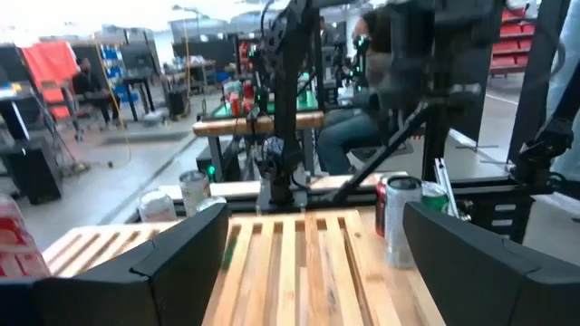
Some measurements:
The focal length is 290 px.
- If the slim silver can located at [403, 186] is dragged toward the red aluminium cola can located at [23, 263], which side of the slim silver can located at [403, 186] leads, right or left?
- Left.
- If the photo were rotated 90 degrees clockwise, which would be further left: the red aluminium cola can located at [23, 263] or the slim silver can located at [403, 186]?
- The red aluminium cola can.
- If the robot turned its wrist camera as little as possible so that the slim silver can located at [403, 186] ended up dead centre, would it turn left or right?
- Right.
- Suppose the photo is turned upside down. Does the slim silver can located at [403, 186] end up nearer the bottom than the red aluminium cola can located at [23, 263]?
- Yes.
- If the hand sits mid-frame, which side of it, right or left, has less room to spare because of the red aluminium cola can located at [23, 263]?
- Left.
